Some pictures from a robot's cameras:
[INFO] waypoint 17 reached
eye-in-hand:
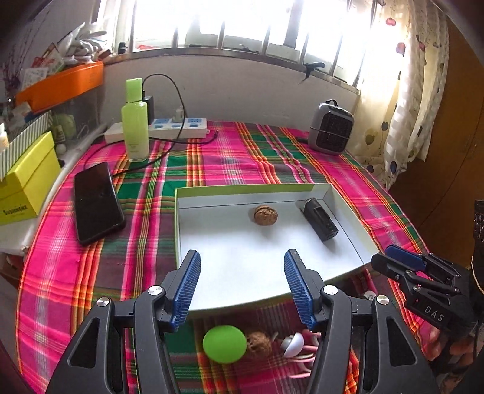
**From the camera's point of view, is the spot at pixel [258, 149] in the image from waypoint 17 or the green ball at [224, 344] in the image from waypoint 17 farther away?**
the spot at pixel [258, 149] in the image from waypoint 17

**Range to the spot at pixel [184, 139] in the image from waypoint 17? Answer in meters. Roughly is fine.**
roughly 0.38m

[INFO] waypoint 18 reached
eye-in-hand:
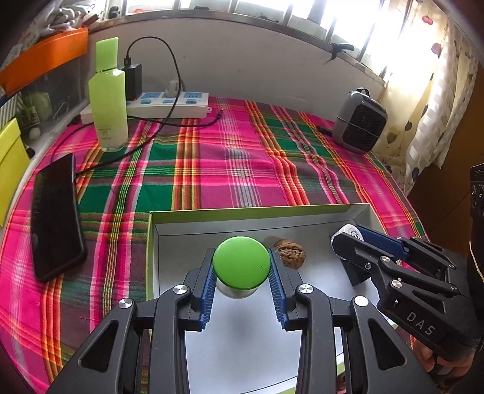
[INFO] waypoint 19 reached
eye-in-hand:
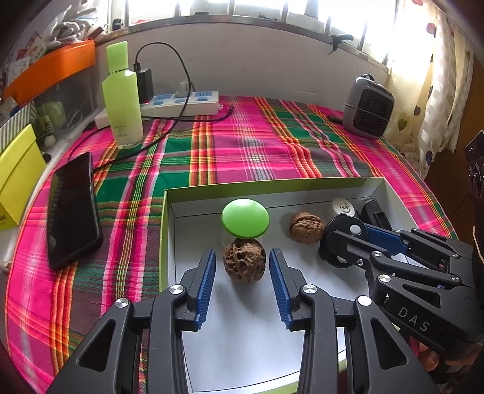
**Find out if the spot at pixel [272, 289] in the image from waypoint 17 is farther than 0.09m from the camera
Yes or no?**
yes

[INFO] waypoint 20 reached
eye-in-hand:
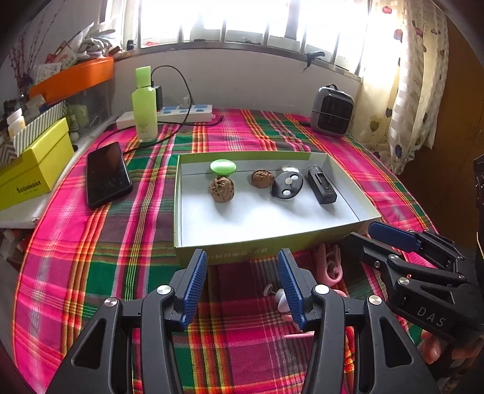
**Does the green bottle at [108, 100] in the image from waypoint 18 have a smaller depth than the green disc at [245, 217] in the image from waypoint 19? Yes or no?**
no

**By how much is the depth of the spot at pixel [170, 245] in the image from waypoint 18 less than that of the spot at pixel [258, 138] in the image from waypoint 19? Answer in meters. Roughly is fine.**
0.11m

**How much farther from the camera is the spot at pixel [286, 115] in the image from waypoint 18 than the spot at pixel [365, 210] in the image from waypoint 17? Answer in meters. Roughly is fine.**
0.08m

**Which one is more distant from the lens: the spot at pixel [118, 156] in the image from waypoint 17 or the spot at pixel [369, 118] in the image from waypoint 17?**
the spot at pixel [369, 118] in the image from waypoint 17

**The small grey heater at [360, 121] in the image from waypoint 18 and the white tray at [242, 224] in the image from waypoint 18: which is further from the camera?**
the small grey heater

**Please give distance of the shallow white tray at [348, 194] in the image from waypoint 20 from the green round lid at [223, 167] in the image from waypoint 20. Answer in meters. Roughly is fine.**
roughly 0.19m

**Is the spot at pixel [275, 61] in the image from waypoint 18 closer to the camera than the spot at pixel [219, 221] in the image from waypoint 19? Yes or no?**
no

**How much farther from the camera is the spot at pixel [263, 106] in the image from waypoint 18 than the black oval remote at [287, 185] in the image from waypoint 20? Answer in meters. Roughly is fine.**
0.15m

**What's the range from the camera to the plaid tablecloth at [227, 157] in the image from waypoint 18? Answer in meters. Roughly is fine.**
roughly 0.23m

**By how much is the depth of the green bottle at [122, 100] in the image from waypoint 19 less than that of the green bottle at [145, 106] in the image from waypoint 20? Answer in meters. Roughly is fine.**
0.11m

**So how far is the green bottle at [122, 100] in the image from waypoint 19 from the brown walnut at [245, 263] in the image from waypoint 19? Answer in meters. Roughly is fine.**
roughly 0.23m

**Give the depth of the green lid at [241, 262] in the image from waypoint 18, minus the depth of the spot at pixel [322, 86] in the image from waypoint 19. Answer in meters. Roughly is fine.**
-0.35m

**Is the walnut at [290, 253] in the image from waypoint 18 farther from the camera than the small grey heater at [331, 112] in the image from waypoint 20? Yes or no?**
no

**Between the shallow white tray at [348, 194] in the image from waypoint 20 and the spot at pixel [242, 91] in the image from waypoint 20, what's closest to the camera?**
the shallow white tray at [348, 194] in the image from waypoint 20

